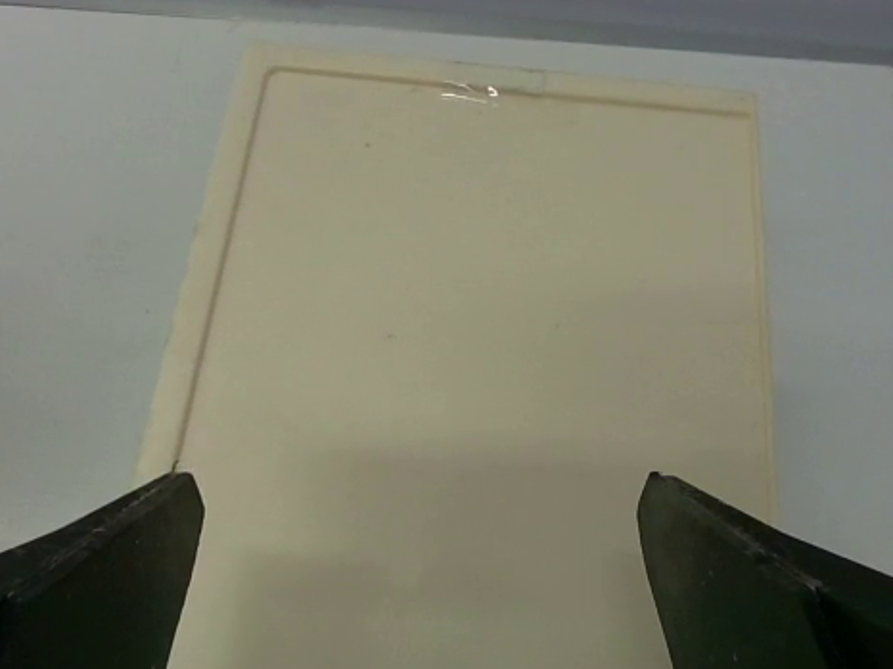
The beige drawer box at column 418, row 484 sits 47 millimeters from the gripper's fingertips.
